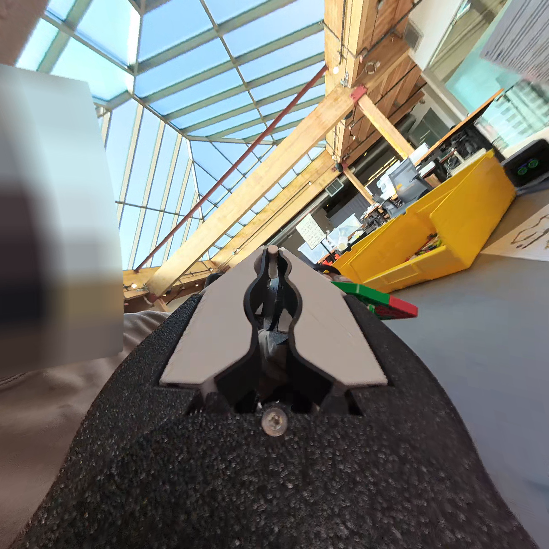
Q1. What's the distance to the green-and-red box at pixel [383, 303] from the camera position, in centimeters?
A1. 16.3 cm

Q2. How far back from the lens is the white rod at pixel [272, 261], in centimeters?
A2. 13.4 cm

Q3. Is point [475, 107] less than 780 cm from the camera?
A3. yes

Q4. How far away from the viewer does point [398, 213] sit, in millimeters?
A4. 3538 mm

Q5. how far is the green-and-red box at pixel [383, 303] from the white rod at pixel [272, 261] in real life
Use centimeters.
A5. 8.8 cm

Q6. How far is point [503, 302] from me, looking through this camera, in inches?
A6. 9.6 in

